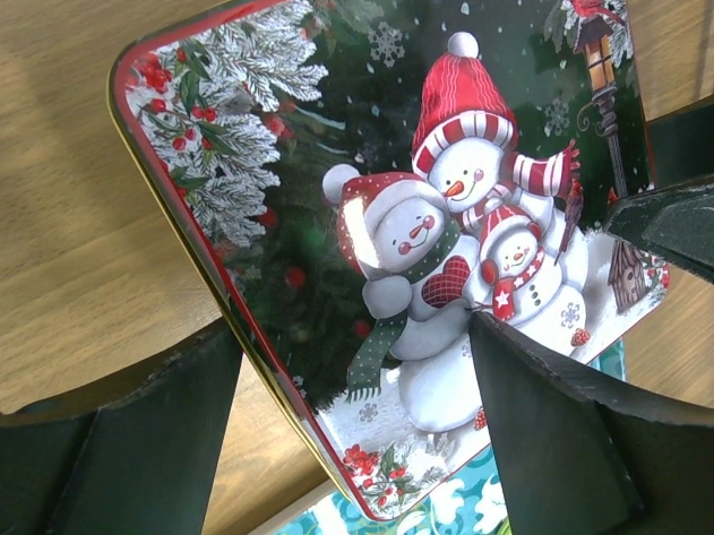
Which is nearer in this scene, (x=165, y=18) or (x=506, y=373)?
(x=506, y=373)

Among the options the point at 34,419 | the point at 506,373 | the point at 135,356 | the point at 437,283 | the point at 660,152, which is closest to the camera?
the point at 34,419

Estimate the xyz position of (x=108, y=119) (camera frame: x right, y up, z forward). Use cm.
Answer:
(-8.5, 5.1, 15.1)

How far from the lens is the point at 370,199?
0.438 ft

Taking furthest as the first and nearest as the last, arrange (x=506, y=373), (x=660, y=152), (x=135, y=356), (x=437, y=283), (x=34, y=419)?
(x=660, y=152), (x=135, y=356), (x=437, y=283), (x=506, y=373), (x=34, y=419)

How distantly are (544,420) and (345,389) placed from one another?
6.7cm

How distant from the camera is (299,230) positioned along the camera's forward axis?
127mm

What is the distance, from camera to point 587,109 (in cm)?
16.3

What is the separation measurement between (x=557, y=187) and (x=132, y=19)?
0.158 meters

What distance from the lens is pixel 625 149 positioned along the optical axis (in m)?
0.174

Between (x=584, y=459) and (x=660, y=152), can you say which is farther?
(x=660, y=152)

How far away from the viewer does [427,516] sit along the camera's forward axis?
0.266m

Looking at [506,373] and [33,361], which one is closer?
[506,373]

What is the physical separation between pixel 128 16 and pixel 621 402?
176 mm

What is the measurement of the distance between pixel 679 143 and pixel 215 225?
0.209 metres

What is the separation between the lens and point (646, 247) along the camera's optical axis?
0.155 metres

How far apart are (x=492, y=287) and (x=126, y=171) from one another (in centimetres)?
13.7

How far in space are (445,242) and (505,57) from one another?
0.210ft

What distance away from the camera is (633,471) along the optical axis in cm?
6.1

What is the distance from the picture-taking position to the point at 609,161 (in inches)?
6.75

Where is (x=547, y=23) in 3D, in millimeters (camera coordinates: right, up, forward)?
(65, 83, 149)

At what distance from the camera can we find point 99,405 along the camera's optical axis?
2.93 inches

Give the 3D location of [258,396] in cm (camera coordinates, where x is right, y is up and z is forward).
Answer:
(-4.5, -5.9, 20.2)
